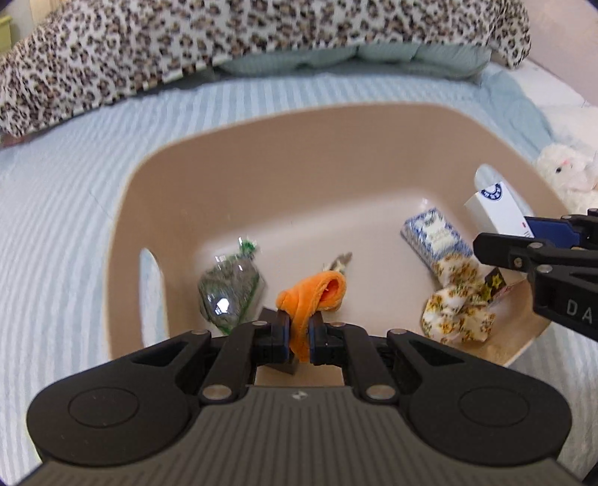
The tan plastic bin at (262, 150) farther than the orange cloth at (314, 295) by? [m]
0.074 metres
The blue patterned box at (435, 237) farther than point (225, 160) by? [m]
0.042 metres
Point (281, 231) farther than the yellow floral cloth at (456, 299) by? [m]
0.070 metres
Point (321, 164) farther than point (163, 211) by? [m]
0.047 metres
Could you tell me how far apart the orange cloth at (314, 295) and the yellow floral cloth at (456, 299) really are? [m]
0.136 metres
I want to know how far point (162, 245) is from the camera. [m]
0.185 metres
